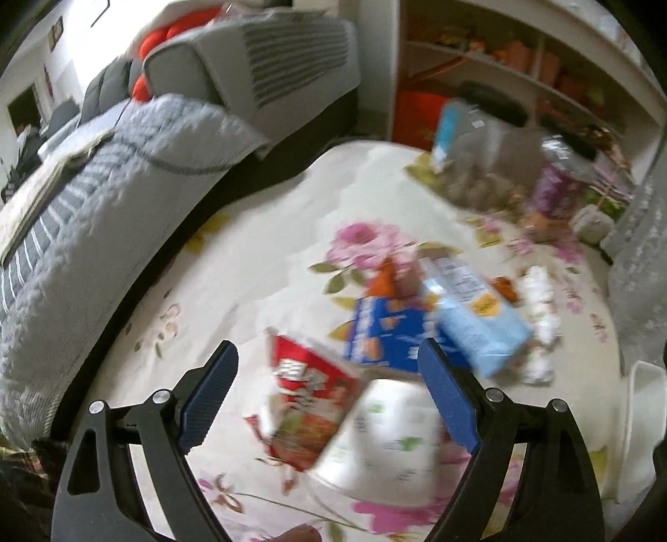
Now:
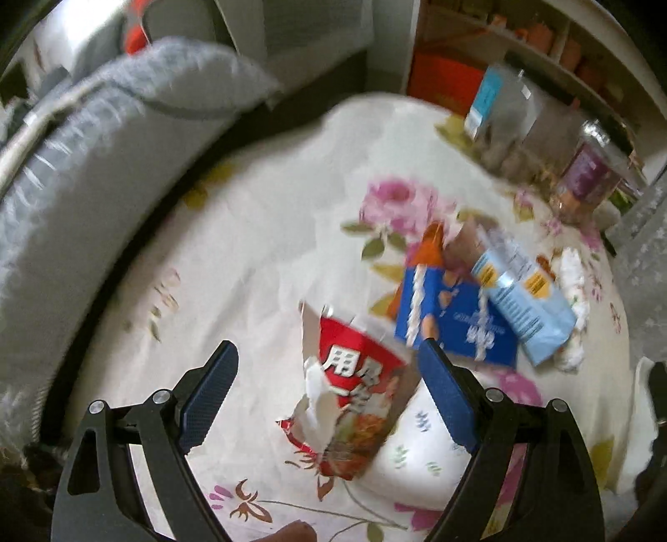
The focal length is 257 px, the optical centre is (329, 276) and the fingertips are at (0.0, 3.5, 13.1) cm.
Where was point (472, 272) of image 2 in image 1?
[419, 298]
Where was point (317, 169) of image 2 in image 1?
[294, 217]
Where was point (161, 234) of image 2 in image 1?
[166, 275]
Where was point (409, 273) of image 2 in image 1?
[360, 303]
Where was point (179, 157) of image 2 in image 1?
[179, 208]
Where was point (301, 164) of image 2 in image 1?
[282, 213]
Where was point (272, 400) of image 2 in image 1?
[248, 406]
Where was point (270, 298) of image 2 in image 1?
[249, 327]
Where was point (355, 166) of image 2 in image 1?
[328, 212]
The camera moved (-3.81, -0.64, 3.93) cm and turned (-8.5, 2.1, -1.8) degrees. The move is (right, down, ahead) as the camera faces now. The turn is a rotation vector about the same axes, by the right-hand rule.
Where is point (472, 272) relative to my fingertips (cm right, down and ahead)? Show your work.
In image 1: (419, 298)
Lens distortion: too large to triangulate
Depth by eye ≈ 16.9 cm
Right of the camera ≈ 10.6 cm
Down from the camera ≈ -0.3 cm
From the fingertips = (right, down, depth) − fingertips = (10.6, -0.3, 16.9) − (0.0, 3.5, 13.1) = (10.6, -3.8, 3.8) cm
Would closing now pinch that exact spot? no
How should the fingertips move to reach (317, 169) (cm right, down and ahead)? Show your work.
In image 1: (294, 217)
Lens distortion: small
Without the rotation = (294, 217) rotated by (8.5, -2.1, 1.8) degrees = (285, 173)
Disparity in x = 285 − 317 = -32 px
Pixels from centre = 285 − 329 = -44 px
Depth = (focal length × move right − pixels from centre × move ahead) / disparity = (257 × (-3.81) − (-44) × 3.93) / (-32) = (-979.17 − (-172.92)) / (-32) = -806.25 / (-32) = 25.2 cm
Right of the camera ≈ -1.3 cm
Down from the camera ≈ -11.2 cm
From the fingertips = (right, down, depth) − fingertips = (-1.3, -11.2, 25.2) − (0.0, 3.5, 13.1) = (-1.3, -14.7, 12.1) cm
Would closing now pinch that exact spot? no
